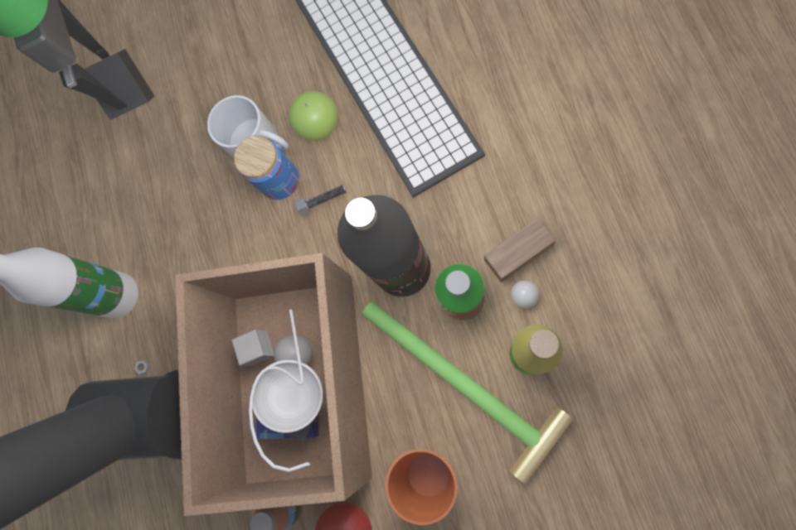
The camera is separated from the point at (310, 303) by 0.926 m.
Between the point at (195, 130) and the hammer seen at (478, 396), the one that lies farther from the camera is the point at (195, 130).
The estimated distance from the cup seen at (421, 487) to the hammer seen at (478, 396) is 0.154 m.
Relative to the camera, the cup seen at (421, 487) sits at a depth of 0.848 m.
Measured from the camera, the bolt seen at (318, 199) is 0.942 m away.
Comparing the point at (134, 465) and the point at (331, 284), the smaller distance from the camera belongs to the point at (331, 284).
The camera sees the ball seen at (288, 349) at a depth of 0.858 m.
